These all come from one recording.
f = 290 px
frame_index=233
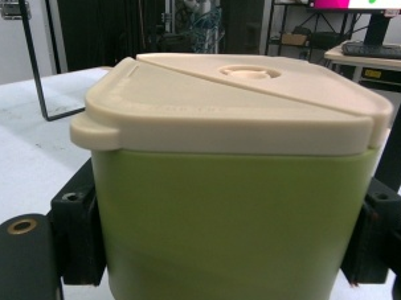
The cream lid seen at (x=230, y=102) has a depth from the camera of 4.7cm.
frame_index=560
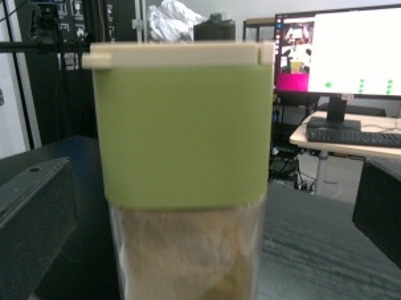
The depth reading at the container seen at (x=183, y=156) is 8.8cm.
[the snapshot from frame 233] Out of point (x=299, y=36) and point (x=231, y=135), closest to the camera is point (x=231, y=135).
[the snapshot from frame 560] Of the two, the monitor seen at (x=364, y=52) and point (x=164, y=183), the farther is the monitor seen at (x=364, y=52).
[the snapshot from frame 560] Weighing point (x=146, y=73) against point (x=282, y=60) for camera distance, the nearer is point (x=146, y=73).
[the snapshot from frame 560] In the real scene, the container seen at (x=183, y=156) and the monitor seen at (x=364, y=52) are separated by 135.1cm, point to point.
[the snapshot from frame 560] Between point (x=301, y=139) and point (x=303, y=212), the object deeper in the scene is point (x=301, y=139).
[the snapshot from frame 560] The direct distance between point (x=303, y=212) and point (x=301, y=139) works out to 102.9cm.
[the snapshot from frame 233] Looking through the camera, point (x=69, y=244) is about 6.7cm away.
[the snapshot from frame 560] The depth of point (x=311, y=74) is 130.9cm.
